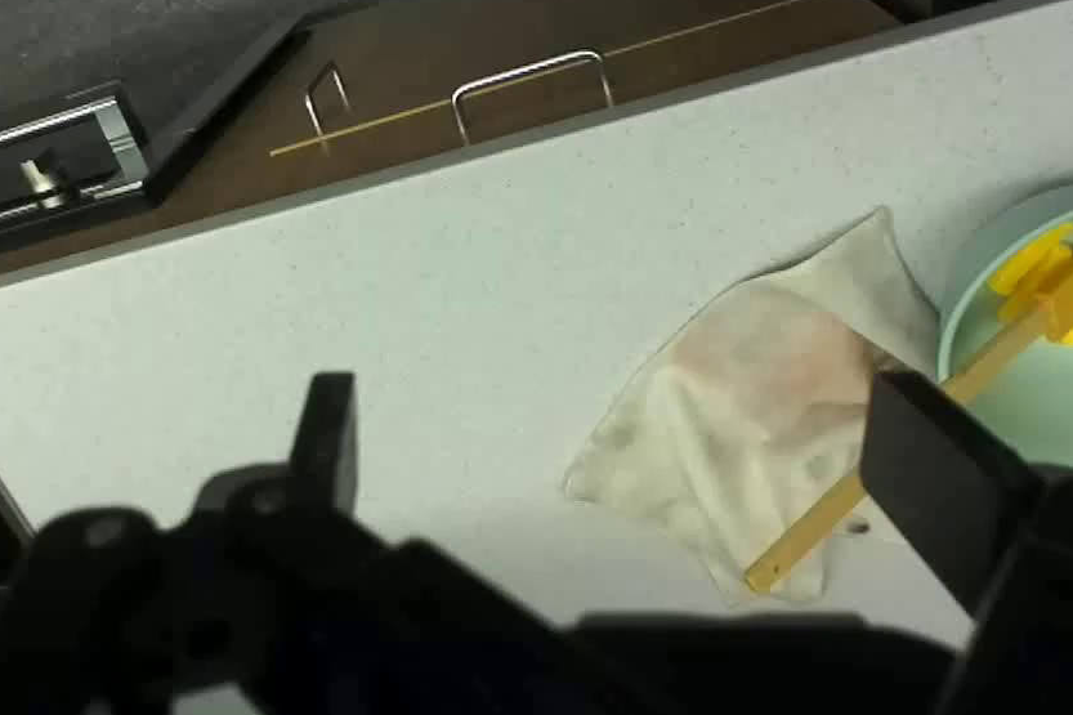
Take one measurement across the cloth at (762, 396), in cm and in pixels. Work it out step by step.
Physical size: about 24.9 cm
Opposite edges: (660, 525), (892, 235)
Size in the image = sqrt((892 - 660)^2 + (525 - 235)^2) = 371 px
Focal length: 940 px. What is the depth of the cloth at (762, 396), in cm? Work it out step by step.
Depth = focal length * physical size / size in the image = 940 * 24.9 / 371 = 63.1 cm
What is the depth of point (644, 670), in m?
0.087
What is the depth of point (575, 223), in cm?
57.2
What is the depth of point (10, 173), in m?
0.911
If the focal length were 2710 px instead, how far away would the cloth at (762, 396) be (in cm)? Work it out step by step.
Depth = focal length * physical size / size in the image = 2710 * 24.9 / 371 = 181.9 cm
